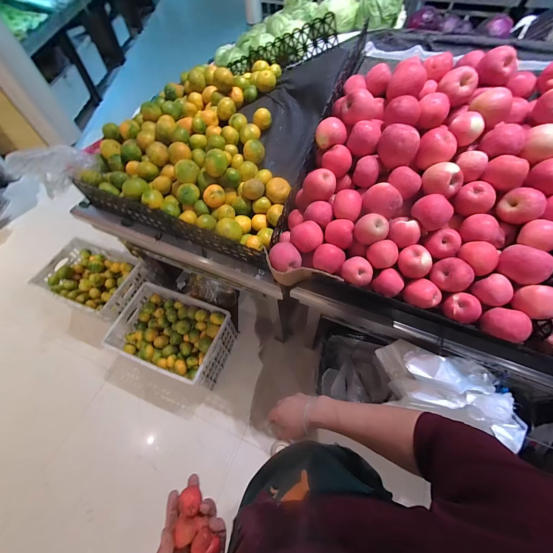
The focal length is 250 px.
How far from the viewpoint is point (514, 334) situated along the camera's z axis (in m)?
0.504

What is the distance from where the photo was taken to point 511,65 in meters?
0.615

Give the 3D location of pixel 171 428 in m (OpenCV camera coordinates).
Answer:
(-0.524, 0.761, 1.267)

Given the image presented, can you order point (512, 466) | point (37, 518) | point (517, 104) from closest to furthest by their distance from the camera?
point (512, 466) → point (517, 104) → point (37, 518)

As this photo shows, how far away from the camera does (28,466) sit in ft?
3.782

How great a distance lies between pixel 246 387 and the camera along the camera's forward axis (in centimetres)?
134.5

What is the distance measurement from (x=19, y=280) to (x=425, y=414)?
84.23 inches

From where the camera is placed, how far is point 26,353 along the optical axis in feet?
4.646

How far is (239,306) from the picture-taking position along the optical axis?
1.594m

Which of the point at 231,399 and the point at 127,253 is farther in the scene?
the point at 127,253

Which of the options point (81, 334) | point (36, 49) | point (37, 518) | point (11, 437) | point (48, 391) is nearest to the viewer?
point (37, 518)

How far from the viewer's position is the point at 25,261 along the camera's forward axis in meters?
1.571

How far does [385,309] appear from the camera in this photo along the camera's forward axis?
721 mm

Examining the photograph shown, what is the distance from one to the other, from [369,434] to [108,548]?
4.501 ft

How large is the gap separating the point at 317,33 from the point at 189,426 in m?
1.703

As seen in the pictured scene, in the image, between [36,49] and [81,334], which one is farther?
[36,49]

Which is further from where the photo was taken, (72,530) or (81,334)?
(81,334)

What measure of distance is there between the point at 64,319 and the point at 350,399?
1.670 metres

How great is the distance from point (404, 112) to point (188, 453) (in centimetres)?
154.9

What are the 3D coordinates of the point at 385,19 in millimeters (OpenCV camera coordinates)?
(399, -938, 925)

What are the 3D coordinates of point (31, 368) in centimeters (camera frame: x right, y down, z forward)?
(-123.8, 46.5, 128.2)

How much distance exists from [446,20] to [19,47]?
1.615 meters

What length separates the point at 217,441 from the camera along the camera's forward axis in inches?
47.96
